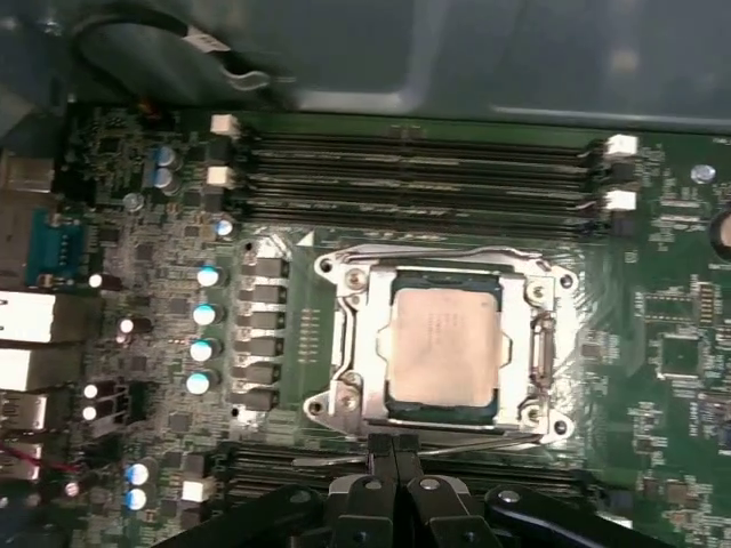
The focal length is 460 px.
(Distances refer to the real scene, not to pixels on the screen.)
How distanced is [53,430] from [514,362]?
0.578 feet

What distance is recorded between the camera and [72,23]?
132 millimetres

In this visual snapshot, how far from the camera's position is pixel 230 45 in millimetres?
151

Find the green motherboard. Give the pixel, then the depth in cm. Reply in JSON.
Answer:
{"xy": [675, 296], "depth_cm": 17.5}

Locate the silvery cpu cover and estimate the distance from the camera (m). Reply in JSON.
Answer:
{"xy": [358, 348], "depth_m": 0.172}

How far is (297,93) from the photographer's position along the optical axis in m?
0.18

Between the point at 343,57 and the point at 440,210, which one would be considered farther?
the point at 440,210

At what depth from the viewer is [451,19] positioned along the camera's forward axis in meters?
0.13

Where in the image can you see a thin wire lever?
[434, 250]

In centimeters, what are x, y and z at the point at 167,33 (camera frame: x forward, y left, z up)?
(14.0, 6.1, 7.7)

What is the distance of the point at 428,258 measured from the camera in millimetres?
178

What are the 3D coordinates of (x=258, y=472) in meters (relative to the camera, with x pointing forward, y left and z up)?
(0.173, 0.040, -0.074)

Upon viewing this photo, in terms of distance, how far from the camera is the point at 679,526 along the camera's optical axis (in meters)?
0.17

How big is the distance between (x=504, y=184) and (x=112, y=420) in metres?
0.18

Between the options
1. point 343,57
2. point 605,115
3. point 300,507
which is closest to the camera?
point 300,507

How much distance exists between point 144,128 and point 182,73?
37 mm

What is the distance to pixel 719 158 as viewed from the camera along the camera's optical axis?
0.18m

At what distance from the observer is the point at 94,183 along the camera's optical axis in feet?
0.61

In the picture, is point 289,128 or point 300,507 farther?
point 289,128

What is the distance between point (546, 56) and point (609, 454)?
14.5cm
